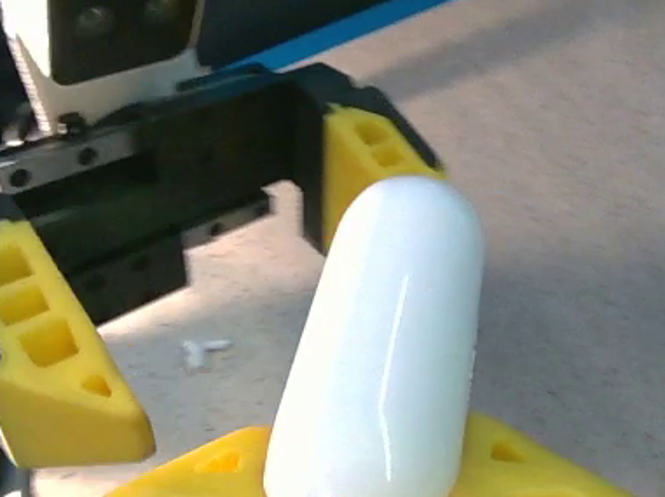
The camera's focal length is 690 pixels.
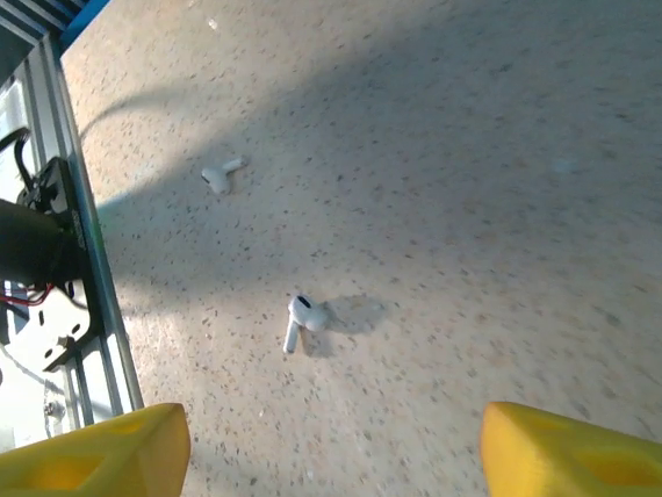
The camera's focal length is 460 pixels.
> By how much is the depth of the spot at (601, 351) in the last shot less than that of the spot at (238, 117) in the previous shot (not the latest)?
1.4 inches
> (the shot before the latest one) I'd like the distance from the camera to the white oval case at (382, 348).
About 3.1 inches
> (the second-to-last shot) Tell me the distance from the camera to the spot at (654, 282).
About 16.9 inches
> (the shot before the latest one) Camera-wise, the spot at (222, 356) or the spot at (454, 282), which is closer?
The spot at (454, 282)
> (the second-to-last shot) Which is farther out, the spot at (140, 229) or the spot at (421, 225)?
The spot at (140, 229)
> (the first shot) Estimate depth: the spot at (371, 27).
About 29.4 inches
